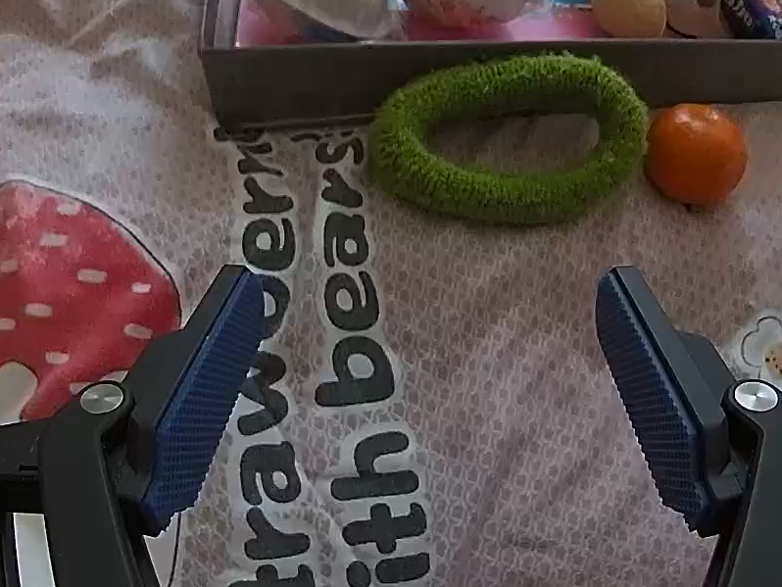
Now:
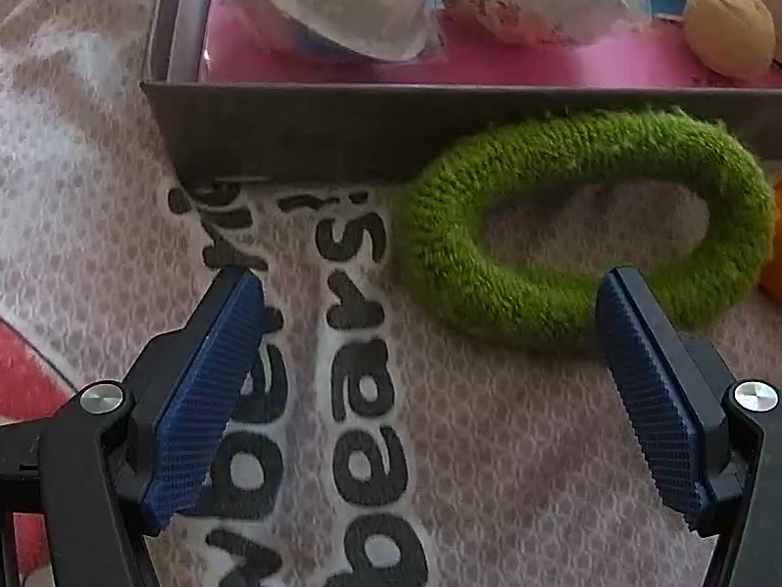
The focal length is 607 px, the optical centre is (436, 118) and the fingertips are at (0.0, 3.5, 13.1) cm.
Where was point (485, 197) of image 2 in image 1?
[427, 113]
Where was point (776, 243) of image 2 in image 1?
[651, 142]
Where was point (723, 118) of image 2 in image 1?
[603, 57]
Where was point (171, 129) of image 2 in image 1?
[215, 91]
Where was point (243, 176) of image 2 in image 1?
[265, 123]
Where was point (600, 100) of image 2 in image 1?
[507, 49]
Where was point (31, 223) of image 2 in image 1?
[115, 152]
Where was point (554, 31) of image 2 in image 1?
[479, 12]
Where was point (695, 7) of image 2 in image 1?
out of view
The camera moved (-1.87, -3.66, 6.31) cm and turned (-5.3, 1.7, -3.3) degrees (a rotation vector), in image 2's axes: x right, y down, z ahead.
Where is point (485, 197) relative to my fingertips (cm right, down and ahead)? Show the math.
Same point in image 1: (427, 113)
Lens distortion: small
With the camera's turn undone = (427, 113) rotated by (5.3, -1.7, 3.3) degrees = (411, 56)
Disparity in y = 56 - 197 = -141 px
Pixels from centre = 56 - 118 = -62 px
Depth = (focal length · move down - pixels from centre · move ahead) / disparity = (607 · (-3.66) - (-62) · 6.31) / (-141) = (-2221.62 - (-391.22)) / (-141) = -1830.4 / (-141) = 13.0 cm
Right of the camera = (x - centre x) · depth / focal length = (485 - 436) · 13.0 / 607 = 1.0 cm
Down from the camera = (y - centre y) · depth / focal length = (197 - 118) · 13.0 / 607 = 1.7 cm
From the fingertips = (right, down, depth) - fingertips = (1.0, 1.7, 13.0) - (0.0, 3.5, 13.1) = (1.0, -1.8, -0.1) cm
Is that point where the fingertips would close? maybe
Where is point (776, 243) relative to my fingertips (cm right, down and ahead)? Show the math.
Same point in image 1: (651, 142)
Lens distortion: too large to triangulate
Depth by eye ≈ 14.0 cm
Right of the camera ≈ 9.0 cm
Down from the camera ≈ 3.3 cm
From the fingertips = (right, down, depth) - fingertips = (9.0, 3.3, 14.0) - (0.0, 3.5, 13.1) = (9.0, -0.2, 0.9) cm
Is that point where the fingertips would close? no
